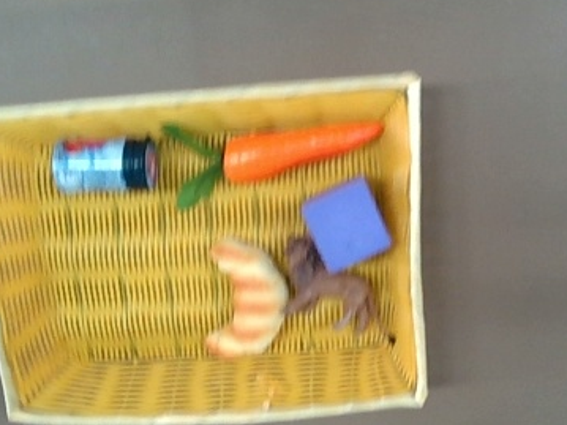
how far away is the surface at column 24, row 283 from the camera in this shot
I need it in centimeters. Just the number.
Answer:
59.1
what is distance of the surface at column 253, row 195 to the camera
I need it in centimeters. Just the number.
Answer:
57.6
depth of the surface at column 149, row 223
I need it in centimeters. Just the number.
Answer:
59.3
How much distance separates the camera from the surface at column 253, row 394 in centimeters? Just the number.
Answer:
56.0
